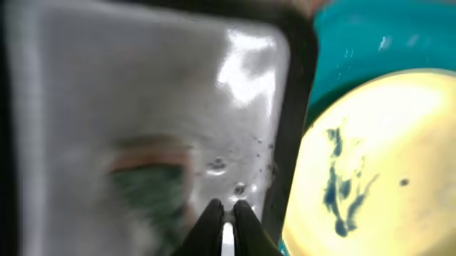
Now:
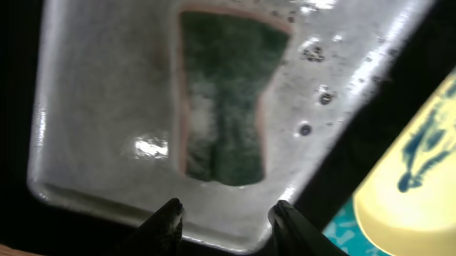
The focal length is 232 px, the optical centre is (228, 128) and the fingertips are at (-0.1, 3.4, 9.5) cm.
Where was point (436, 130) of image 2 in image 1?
[342, 181]
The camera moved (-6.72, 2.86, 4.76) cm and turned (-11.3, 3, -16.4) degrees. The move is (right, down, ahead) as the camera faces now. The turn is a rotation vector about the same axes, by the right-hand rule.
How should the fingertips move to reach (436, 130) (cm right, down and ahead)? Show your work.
Same point in image 1: (342, 181)
Lens distortion: small
Without the rotation = (342, 181) rotated by (11.3, -3, 16.4) degrees = (312, 161)
Shift in x = 312 − 436 = -124 px
Pixels from centre = 312 − 228 = 84 px
Depth = (focal length × move right − pixels from centre × move ahead) ÷ shift = (232 × (-6.72) − 84 × 4.76) ÷ (-124) = (-1559.04 − 399.84) ÷ (-124) = -1958.88 ÷ (-124) = 15.8 cm
Right of the camera = (x − centre x) × depth ÷ focal length = (436 − 228) × 15.8 ÷ 232 = 14.2 cm
Down from the camera = (y − centre y) × depth ÷ focal length = (130 − 128) × 15.8 ÷ 232 = 0.1 cm
Offset = (right, down, depth) − fingertips = (14.2, 0.1, 15.8) − (-0.1, 3.4, 9.5) = (14.3, -3.3, 6.3) cm
Would closing now pinch that exact spot? no
